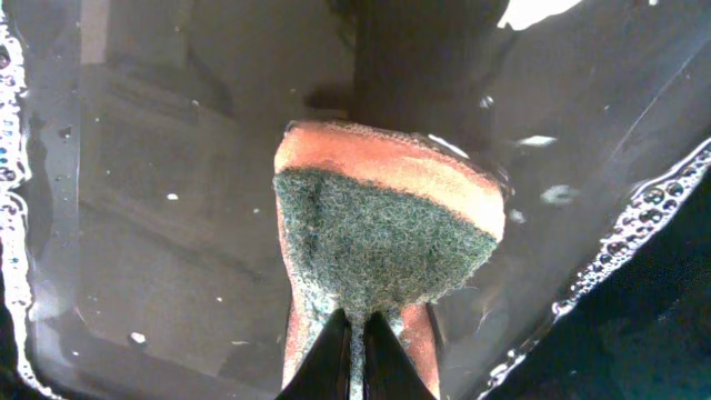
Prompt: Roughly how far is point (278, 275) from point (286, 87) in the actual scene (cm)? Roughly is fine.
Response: 6 centimeters

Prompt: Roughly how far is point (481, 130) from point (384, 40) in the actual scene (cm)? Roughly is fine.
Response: 3 centimeters

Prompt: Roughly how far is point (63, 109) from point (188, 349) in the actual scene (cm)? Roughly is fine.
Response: 9 centimeters

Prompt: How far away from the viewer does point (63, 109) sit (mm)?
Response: 96 millimeters

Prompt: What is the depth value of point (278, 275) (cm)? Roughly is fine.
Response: 12 centimeters

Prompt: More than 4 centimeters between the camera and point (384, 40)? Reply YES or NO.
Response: YES

